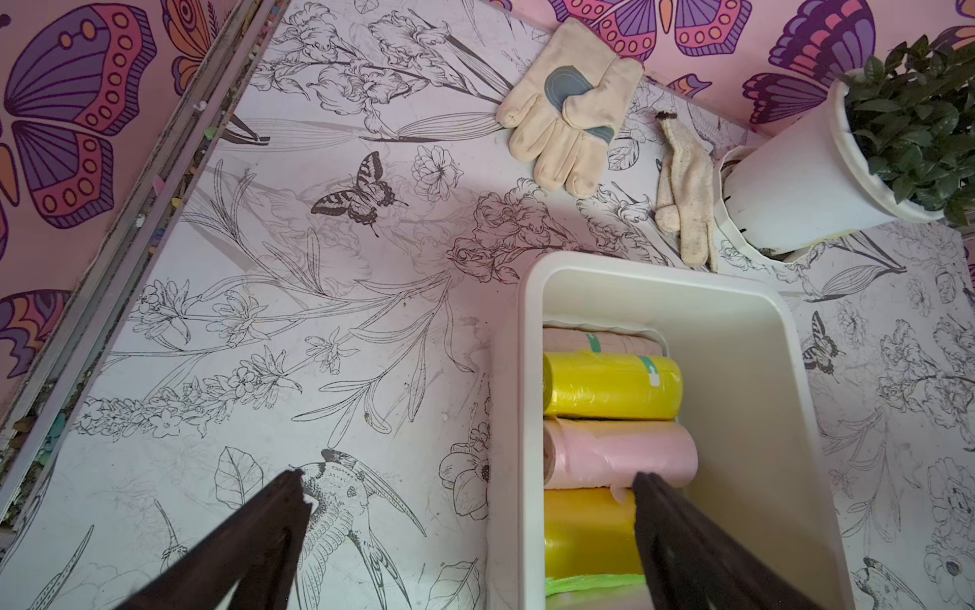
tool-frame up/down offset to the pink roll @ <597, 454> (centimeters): down 11.3
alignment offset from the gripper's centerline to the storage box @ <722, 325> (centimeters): right 20.7 / down 5.6
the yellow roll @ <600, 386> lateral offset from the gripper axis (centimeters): right 10.0
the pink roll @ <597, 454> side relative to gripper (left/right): right
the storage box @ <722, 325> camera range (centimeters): 28.1
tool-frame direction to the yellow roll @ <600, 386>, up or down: down
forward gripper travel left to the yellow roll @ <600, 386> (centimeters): 14.6
